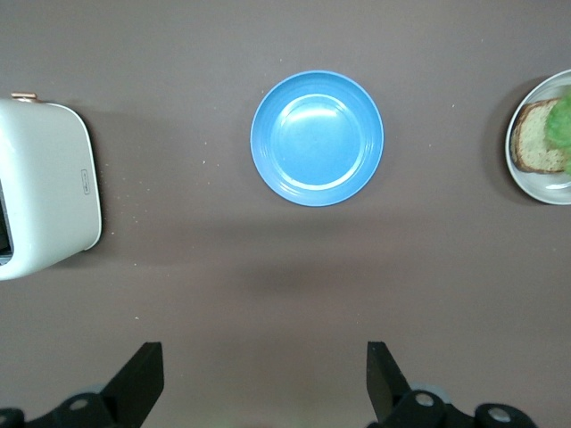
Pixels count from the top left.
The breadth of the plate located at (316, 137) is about 20 cm.
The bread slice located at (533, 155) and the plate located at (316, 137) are 33 cm apart.
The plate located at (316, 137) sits 53 cm from the camera.
